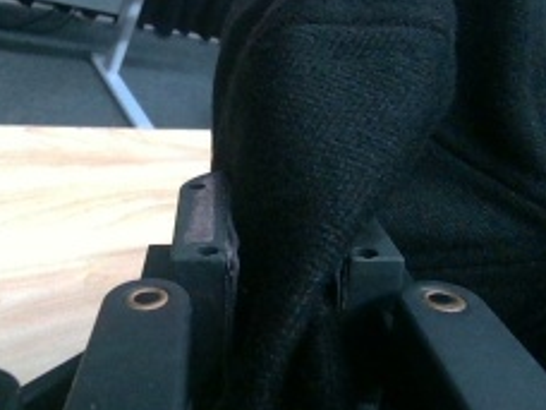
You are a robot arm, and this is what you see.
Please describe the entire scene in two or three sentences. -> A dark gripper with two jaws extends from the bottom of the view, with black textured fabric between the jaws. A pale surface with a wood grain lies to the left. Behind it, a grey floor and a light metal support are visible.
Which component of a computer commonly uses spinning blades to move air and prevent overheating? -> The cooling fan
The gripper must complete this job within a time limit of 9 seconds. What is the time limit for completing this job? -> The time limit is 9 seconds.
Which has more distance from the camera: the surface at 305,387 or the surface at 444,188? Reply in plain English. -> It would be the surface at 444,188.
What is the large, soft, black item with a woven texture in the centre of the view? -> A piece of dark fabric
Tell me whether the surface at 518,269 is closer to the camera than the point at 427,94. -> No
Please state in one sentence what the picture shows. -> The picture shows black fabric between the jaws of a dark gripper, beside a light wood-grained surface.
